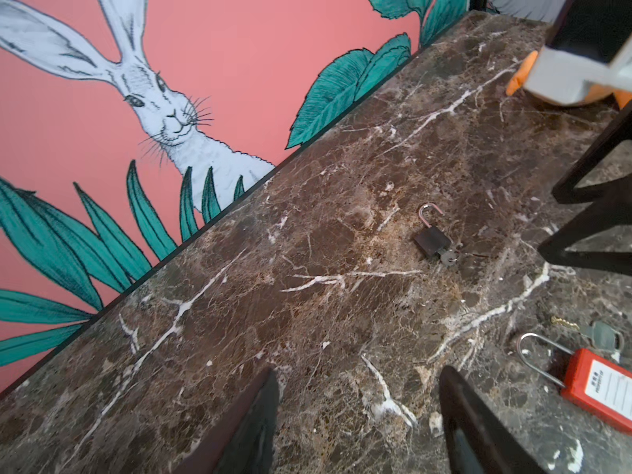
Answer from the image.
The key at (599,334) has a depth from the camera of 9.3 inches.
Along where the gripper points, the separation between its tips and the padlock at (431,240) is 8.2 inches.
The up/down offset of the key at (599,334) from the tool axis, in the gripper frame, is 3.8 inches down.
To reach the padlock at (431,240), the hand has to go right.
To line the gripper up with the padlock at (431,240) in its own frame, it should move 3.6 inches to the right and 2.4 inches down.
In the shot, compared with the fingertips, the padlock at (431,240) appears higher.
